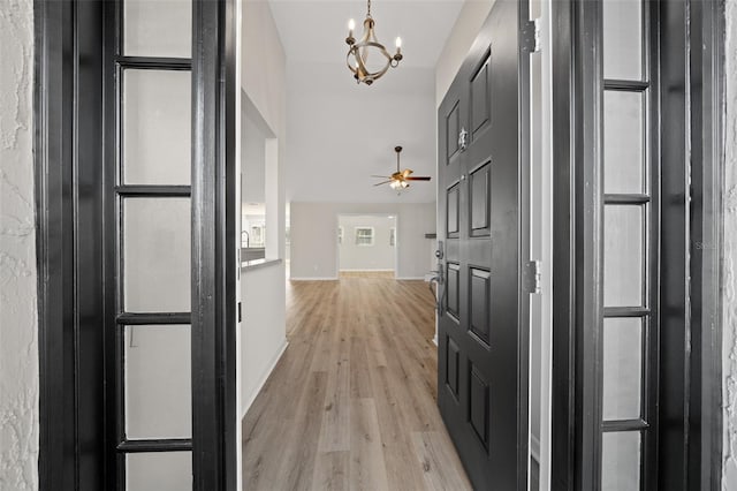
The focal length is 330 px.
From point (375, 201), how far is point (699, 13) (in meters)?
8.90

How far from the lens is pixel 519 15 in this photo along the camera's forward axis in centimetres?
108

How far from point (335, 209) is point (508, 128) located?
28.9ft

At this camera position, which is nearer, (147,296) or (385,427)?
(147,296)

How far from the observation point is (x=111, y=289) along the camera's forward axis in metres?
0.90

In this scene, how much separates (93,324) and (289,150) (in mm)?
6376

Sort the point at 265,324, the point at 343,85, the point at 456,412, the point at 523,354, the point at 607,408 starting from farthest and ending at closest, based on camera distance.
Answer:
the point at 343,85 > the point at 265,324 > the point at 456,412 > the point at 523,354 > the point at 607,408

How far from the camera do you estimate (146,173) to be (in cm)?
92

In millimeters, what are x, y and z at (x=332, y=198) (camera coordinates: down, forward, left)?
(-1354, 9469, 1053)

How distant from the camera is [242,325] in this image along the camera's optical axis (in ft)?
6.93

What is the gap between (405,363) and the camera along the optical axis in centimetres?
304

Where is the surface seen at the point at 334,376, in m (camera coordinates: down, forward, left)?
(1.11, 2.77, 0.29)

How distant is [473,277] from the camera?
1.46 m

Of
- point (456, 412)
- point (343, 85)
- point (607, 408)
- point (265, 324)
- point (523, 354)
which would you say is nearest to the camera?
point (607, 408)

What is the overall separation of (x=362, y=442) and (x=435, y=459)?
416 millimetres

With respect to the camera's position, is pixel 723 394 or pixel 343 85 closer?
pixel 723 394

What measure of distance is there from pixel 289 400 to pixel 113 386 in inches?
63.1

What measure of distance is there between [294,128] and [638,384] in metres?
6.14

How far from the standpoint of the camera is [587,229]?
86 centimetres

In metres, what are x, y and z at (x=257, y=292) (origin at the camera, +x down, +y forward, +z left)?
(0.35, 2.46, 0.84)

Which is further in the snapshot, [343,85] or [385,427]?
[343,85]

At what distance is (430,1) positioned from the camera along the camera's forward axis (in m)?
2.63

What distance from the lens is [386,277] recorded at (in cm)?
1116
